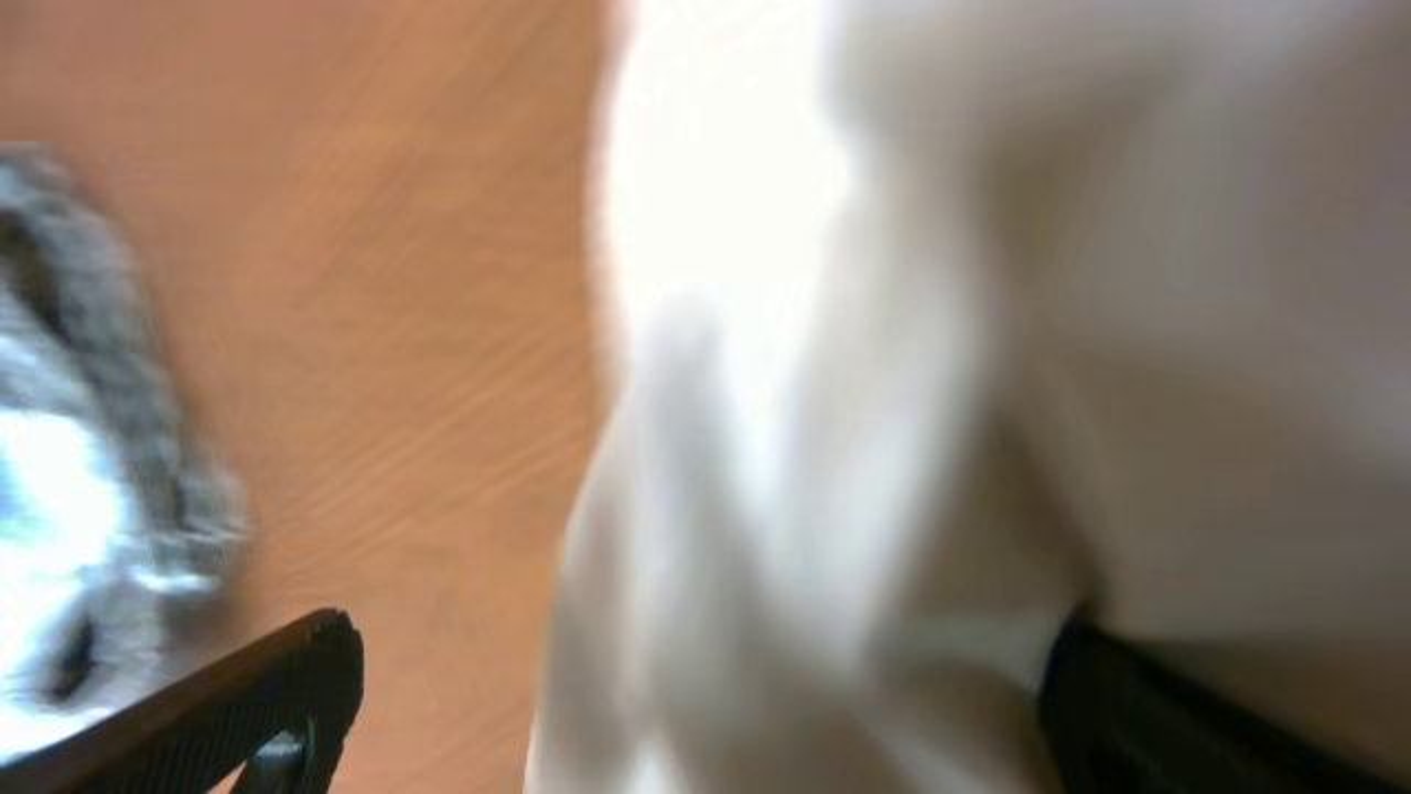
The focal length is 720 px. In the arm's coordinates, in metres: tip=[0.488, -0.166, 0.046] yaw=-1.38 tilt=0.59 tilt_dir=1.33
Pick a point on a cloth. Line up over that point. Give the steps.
Cloth: at (1006, 230)
Going straight down, the gripper lands at: (840, 528)
Error right in the picture ≈ 0.024 m
Error up in the picture ≈ 0.055 m
Picture right, in the arm's axes = (cos(yaw), sin(yaw)) = (cos(-1.38), sin(-1.38)) = (0.190, -0.982)
Picture up, in the arm's axes = (-sin(yaw), cos(yaw)) = (0.982, 0.190)
Move = error right · picture right + error up · picture up = 0.024 · (0.190, -0.982) + 0.055 · (0.982, 0.190) = (0.059, -0.013) m
Target = tip + move = (0.488, -0.166) + (0.059, -0.013) = (0.547, -0.179) m
Length of the move = √(0.059² + (-0.013)²) = 0.060 m
Already lined up (within 0.02 m)? 0.060 ≥ 0.02, so no
